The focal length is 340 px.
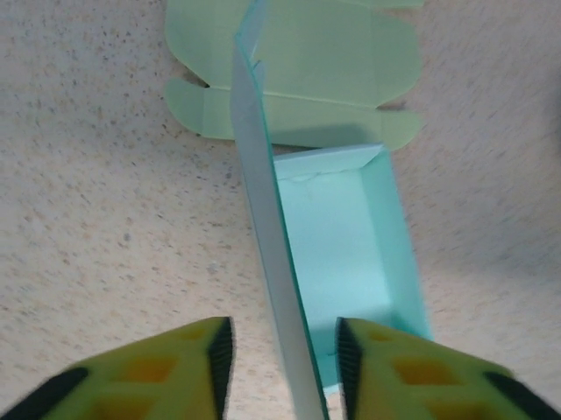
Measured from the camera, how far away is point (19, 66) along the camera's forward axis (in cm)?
24.0

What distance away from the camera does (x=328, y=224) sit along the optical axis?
274 millimetres

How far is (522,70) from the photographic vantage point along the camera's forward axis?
1.125 feet

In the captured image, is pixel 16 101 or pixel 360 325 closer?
pixel 360 325

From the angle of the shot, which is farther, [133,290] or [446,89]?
[446,89]

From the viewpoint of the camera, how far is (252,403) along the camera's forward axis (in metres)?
0.242

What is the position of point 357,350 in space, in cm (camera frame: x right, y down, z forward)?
(1.7, 3.0, 7.3)

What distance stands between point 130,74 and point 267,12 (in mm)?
125

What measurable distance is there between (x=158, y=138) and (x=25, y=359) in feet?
0.556

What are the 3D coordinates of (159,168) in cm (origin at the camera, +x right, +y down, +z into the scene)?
(-8.9, -3.0, 25.1)

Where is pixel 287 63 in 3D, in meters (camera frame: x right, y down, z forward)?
(0.006, -0.121, 0.281)

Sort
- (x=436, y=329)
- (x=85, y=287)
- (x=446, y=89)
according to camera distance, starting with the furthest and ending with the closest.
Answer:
1. (x=446, y=89)
2. (x=436, y=329)
3. (x=85, y=287)

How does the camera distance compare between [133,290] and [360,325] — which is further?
[133,290]

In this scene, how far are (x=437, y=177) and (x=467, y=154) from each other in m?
0.041

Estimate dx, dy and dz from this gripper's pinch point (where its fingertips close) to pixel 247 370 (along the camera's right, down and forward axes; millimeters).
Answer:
(-25, 82, 151)

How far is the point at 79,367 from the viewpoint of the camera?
6.3cm

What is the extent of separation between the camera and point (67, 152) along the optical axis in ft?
0.784

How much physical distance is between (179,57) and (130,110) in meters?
0.054

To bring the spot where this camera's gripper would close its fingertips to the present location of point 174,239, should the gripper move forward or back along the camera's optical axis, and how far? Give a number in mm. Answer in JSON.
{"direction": "forward", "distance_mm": 153}

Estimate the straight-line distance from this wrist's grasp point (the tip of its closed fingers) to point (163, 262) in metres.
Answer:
0.172

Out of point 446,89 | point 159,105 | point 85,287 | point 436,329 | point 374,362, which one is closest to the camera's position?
point 374,362

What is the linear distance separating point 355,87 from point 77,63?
0.217m

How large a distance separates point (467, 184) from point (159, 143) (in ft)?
0.877

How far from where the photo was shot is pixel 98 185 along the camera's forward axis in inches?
9.47

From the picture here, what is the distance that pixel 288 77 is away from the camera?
0.277 metres

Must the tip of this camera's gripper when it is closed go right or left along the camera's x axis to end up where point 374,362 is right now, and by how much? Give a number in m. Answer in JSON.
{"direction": "right", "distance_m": 0.017}

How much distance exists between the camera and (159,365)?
70 millimetres
